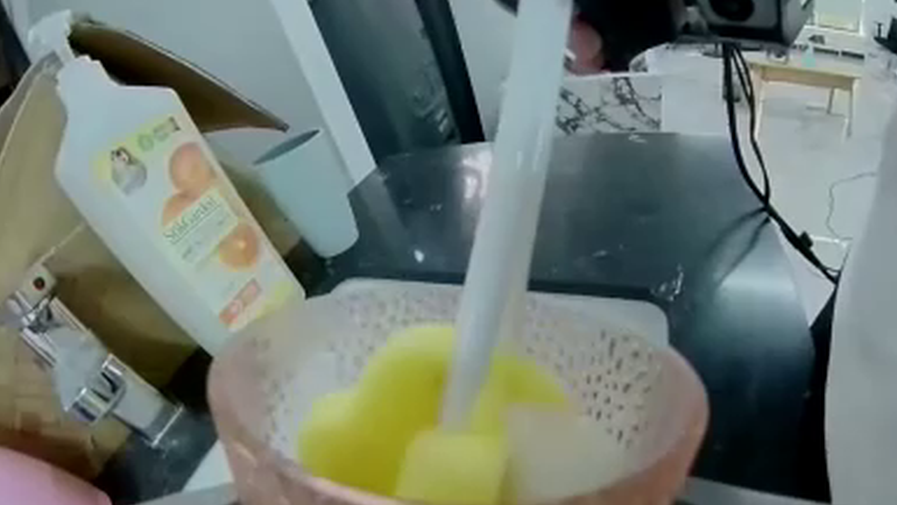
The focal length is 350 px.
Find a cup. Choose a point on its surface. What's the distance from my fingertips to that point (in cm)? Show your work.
Where the fingertips would meet: at (456, 466), depth ~ 11.0 cm
Cup: at (301, 175), depth ~ 31.0 cm
Forward = object depth - fingertip depth = 31.0 - 11.0 = 20.0 cm
Right of the fingertips ~ -13.1 cm
Down from the fingertips ~ -17.6 cm
Straight-line distance = sqrt(forward**2 + right**2 + down**2) = sqrt(20.0**2 + (-13.1)**2 + (-17.6)**2) = 29.7 cm
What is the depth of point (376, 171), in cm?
52.9
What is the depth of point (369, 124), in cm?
92.3
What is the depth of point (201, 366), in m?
0.311
